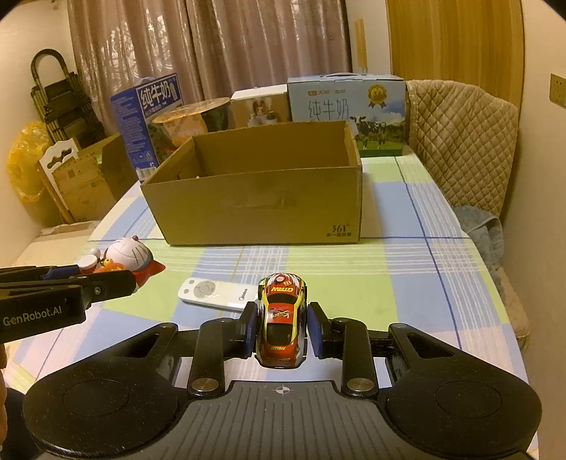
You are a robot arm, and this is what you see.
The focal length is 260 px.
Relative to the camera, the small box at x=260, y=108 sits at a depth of 53.9 centimeters.
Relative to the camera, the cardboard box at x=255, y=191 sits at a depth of 34.8 centimeters.
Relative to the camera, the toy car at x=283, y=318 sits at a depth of 12.4 centimeters.
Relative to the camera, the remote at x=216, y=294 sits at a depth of 33.5 centimeters.
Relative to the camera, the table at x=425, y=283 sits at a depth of 31.6 centimeters.
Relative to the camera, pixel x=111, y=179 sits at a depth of 107.9 centimeters.
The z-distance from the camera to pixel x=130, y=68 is 122.9 centimeters.
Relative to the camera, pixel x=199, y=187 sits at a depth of 35.3 centimeters.
